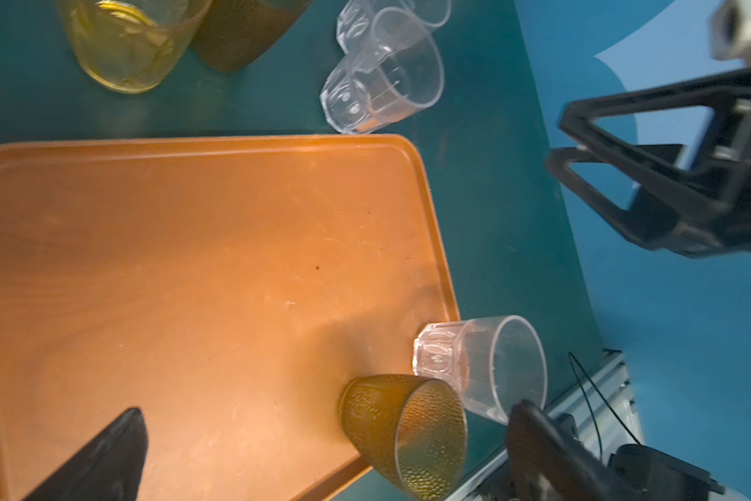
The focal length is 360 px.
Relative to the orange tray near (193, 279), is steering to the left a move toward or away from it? toward
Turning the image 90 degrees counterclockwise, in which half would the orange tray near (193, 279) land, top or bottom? bottom
